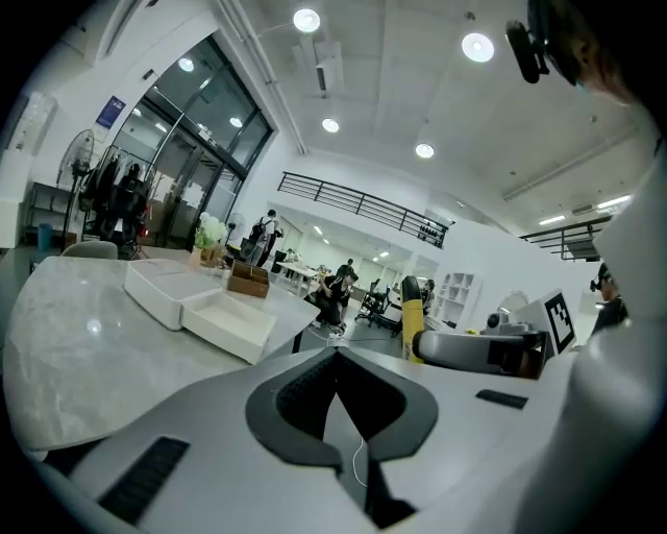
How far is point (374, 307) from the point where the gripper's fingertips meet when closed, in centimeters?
365.3

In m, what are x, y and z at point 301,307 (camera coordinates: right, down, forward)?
(-0.175, 0.215, 0.874)

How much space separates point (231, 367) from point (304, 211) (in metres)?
5.353

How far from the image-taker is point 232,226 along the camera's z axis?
3.951 meters

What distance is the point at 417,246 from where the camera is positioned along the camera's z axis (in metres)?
4.699

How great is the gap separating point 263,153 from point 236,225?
2420 millimetres

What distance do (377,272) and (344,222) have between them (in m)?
2.921

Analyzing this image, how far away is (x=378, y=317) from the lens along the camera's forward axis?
3.853 metres

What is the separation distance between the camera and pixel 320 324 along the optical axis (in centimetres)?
260.6

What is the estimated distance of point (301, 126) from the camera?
4.220 m

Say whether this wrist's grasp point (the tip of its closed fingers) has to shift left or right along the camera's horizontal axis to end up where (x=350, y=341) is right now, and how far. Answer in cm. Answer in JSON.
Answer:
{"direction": "right", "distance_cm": 28.8}

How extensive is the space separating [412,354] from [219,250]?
417.2cm

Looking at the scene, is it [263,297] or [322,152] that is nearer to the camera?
[263,297]

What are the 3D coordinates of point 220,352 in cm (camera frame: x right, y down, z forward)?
(-26.5, 19.6, 30.2)

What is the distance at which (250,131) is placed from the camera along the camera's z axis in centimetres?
338.2

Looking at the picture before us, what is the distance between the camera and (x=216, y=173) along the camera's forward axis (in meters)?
3.068

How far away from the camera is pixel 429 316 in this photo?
129.80 inches

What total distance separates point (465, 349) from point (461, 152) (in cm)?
604.6

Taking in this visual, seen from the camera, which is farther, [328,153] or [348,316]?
[328,153]

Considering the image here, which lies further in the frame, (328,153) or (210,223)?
(328,153)

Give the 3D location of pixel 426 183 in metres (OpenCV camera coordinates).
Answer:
(3.409, -3.132, 4.776)

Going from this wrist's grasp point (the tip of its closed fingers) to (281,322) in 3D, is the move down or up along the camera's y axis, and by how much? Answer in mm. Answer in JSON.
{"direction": "down", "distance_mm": 159}

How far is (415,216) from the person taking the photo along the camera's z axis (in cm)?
485.7

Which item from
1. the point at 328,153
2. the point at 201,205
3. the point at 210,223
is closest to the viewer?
the point at 210,223

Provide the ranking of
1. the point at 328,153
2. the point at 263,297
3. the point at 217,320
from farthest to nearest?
the point at 328,153 > the point at 263,297 > the point at 217,320

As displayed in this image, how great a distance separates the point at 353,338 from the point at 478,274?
9.004ft

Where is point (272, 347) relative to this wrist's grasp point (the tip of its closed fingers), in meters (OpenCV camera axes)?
(-0.183, 0.177, 0.308)
